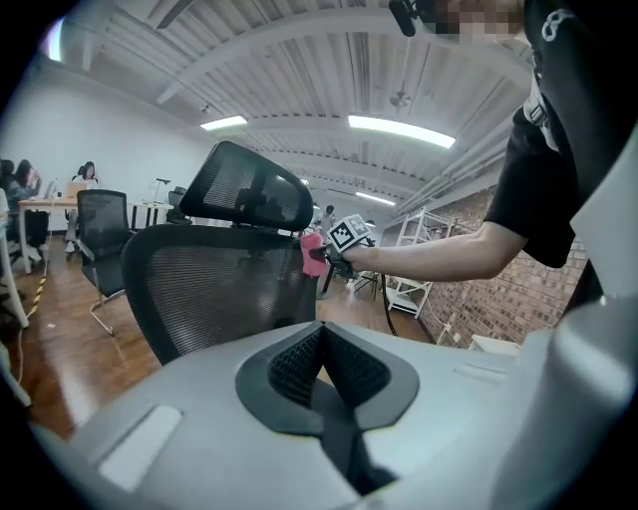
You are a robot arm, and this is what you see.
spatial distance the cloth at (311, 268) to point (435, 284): 2.63 m
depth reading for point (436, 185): 2.32 m
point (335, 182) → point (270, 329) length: 4.87 m
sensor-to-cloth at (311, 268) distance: 0.48 m
